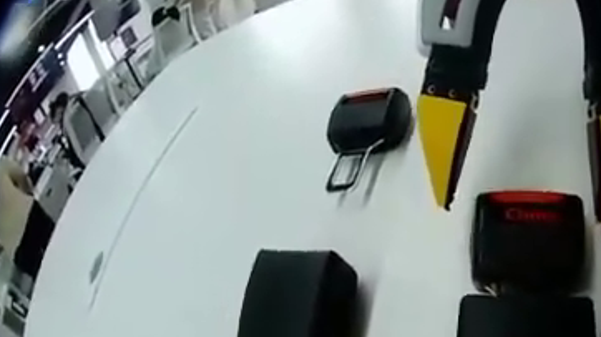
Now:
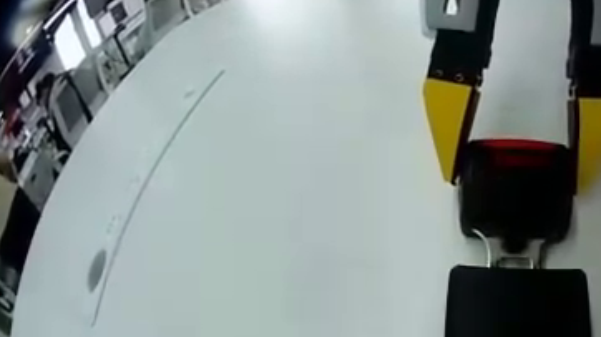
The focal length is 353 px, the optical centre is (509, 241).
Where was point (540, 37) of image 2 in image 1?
hidden
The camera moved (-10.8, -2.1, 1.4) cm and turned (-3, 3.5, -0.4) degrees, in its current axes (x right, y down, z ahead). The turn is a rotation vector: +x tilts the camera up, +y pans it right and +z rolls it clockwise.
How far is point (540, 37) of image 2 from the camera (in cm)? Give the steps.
Same point in image 1: hidden, so can't triangulate
Depth by eye ≈ 25.9 cm
